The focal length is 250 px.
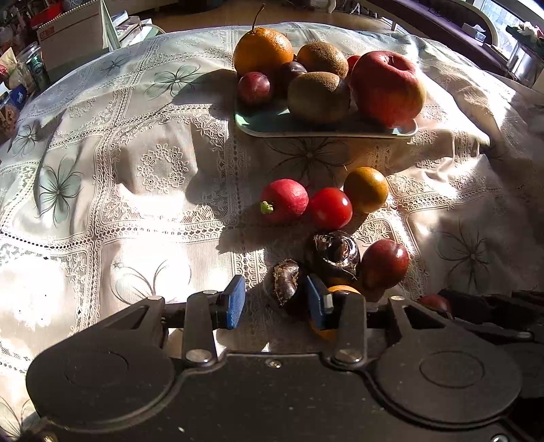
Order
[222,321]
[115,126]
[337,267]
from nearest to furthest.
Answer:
[222,321], [337,267], [115,126]

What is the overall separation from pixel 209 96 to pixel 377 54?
172 millimetres

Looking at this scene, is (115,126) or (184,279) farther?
(115,126)

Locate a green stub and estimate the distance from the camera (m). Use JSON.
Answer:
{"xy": [266, 208], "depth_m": 0.181}

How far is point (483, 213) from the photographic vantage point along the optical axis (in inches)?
7.77

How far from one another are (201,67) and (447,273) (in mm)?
342

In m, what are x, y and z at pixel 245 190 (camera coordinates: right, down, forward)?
(-0.025, -0.027, 0.219)

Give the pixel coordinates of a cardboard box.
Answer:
[71, 37]

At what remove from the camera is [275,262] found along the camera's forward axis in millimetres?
188

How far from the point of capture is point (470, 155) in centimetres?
23.9

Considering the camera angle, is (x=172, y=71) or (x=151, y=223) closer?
(x=151, y=223)

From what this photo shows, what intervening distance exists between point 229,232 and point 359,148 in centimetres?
13.9

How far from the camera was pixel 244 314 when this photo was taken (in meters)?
0.167

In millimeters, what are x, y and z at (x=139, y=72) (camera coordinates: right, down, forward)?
(-185, -204, 268)

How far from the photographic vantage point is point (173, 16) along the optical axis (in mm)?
1511

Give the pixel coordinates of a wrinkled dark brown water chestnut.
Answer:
(286, 282)

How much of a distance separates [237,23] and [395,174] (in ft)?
6.004

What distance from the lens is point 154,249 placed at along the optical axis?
0.576 ft

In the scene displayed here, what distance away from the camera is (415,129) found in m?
0.224

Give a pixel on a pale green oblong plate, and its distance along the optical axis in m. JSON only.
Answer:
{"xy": [265, 124], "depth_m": 0.223}

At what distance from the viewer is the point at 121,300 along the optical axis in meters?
0.147

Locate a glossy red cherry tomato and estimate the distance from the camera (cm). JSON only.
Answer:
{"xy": [330, 207], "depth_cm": 18.5}

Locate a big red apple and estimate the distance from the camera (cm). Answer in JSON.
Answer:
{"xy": [386, 87], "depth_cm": 18.4}
